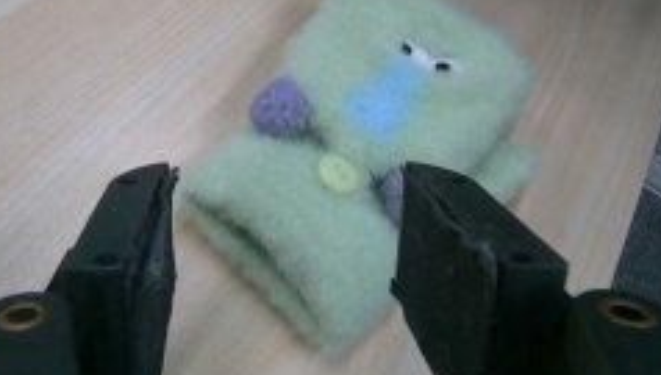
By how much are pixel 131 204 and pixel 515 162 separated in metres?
0.128

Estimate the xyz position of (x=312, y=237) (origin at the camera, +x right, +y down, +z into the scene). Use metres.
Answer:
(-0.005, 0.012, 0.142)

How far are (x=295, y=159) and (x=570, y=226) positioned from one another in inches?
3.90

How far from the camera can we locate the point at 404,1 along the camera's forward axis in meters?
0.182

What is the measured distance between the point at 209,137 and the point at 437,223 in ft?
0.315

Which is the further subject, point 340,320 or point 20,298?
point 340,320

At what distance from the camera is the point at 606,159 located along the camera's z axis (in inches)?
8.79

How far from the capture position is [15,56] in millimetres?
157

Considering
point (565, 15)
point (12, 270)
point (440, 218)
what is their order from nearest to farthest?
1. point (440, 218)
2. point (12, 270)
3. point (565, 15)

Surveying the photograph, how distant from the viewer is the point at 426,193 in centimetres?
9.3

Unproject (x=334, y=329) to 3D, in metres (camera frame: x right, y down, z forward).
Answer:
(0.000, 0.032, 0.141)

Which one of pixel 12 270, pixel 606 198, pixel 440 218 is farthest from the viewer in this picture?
pixel 606 198

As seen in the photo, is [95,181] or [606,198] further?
[606,198]

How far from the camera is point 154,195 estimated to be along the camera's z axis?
8.8 centimetres

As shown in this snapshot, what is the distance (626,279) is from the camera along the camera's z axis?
39.87 inches

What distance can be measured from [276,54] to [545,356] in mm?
138

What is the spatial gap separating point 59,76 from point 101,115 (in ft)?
0.056

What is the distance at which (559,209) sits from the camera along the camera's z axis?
204 mm

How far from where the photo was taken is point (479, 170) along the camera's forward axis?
0.581 feet

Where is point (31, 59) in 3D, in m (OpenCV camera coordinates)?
(-0.084, -0.036, 0.158)

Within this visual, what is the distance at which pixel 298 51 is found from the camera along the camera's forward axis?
0.167m

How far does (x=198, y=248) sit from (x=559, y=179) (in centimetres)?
12.4

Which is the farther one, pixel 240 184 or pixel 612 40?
pixel 612 40
